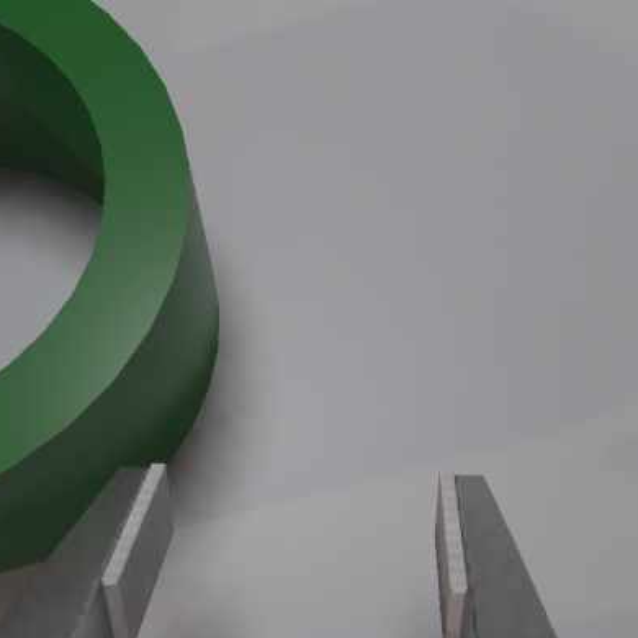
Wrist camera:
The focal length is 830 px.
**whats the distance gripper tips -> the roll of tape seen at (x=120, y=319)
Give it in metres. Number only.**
0.037

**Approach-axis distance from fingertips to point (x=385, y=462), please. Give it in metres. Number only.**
0.042

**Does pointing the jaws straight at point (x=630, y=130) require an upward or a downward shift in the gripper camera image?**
up

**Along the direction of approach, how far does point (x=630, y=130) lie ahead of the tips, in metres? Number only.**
0.109

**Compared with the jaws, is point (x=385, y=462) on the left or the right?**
right

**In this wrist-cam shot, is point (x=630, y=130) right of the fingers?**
Yep

